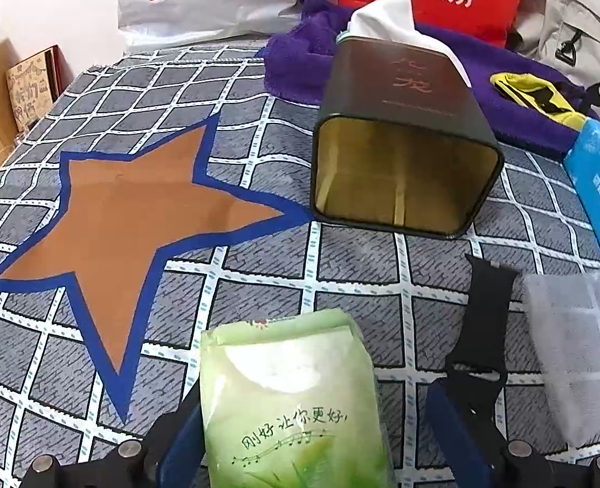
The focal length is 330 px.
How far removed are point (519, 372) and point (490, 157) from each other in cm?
9.5

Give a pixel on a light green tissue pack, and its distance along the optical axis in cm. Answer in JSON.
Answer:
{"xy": [297, 432], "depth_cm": 7.7}

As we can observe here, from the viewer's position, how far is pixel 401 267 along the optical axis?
147mm

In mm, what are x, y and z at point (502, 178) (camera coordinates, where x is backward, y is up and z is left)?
(-200, 52, -140)

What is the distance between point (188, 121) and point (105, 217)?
0.10 m

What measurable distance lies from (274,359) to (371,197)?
0.09m

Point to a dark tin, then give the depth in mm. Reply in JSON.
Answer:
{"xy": [405, 158], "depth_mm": 128}

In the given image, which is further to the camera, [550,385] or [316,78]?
[316,78]

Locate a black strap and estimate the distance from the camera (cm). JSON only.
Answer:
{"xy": [483, 320], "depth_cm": 13.2}

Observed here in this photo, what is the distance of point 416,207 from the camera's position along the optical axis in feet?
0.49

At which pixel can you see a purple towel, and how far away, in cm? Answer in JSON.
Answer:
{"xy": [297, 61], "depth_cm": 21.2}

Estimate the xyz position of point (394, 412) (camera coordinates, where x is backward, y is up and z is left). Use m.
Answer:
(-0.107, -0.061, -0.034)

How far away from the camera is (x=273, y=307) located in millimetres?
134

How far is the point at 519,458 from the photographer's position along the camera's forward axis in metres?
0.05

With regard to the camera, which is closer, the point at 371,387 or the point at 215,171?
the point at 371,387

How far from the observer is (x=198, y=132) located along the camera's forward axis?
0.699 feet

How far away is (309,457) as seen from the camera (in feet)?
0.24

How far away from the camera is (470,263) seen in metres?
0.15

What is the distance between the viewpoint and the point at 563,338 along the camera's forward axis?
12.5 centimetres

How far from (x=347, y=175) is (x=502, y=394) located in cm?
11.6

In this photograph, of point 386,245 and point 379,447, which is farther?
point 386,245
